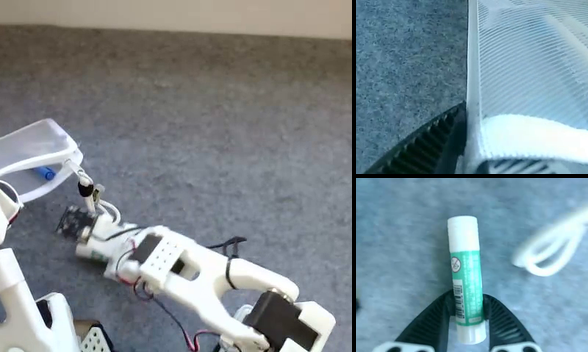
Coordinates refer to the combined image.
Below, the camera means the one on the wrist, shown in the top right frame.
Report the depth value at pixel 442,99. It's roughly 24.9 centimeters from the lens.
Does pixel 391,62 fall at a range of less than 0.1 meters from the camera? No
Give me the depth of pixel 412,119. 24.3 centimeters from the camera.
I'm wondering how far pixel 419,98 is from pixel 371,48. About 5.4 centimeters.
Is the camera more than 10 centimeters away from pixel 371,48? Yes
